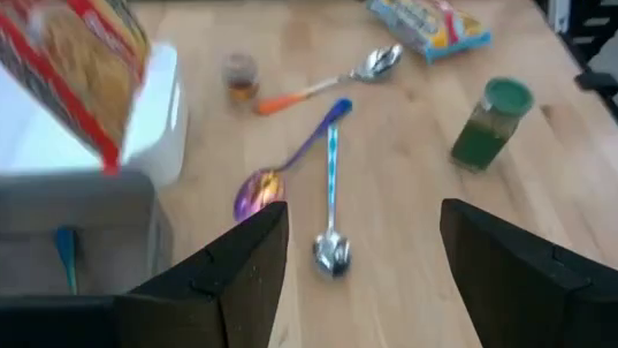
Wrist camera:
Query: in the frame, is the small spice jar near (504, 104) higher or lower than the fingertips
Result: higher
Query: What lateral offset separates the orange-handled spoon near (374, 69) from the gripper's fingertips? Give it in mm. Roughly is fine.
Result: right by 49 millimeters
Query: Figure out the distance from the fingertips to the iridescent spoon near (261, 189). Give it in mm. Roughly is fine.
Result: about 282 millimeters
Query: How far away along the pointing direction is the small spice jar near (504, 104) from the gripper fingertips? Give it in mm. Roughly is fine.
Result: about 234 millimeters
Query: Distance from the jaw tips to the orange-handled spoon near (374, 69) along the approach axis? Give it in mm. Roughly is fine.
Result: about 388 millimeters
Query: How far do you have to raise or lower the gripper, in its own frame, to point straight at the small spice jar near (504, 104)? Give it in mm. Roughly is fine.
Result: down by 23 millimeters
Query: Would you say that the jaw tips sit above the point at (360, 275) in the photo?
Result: yes
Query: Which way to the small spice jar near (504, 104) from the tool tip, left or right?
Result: right
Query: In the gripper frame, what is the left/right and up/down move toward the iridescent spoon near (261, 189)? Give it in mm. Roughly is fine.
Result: left by 78 millimeters and down by 115 millimeters
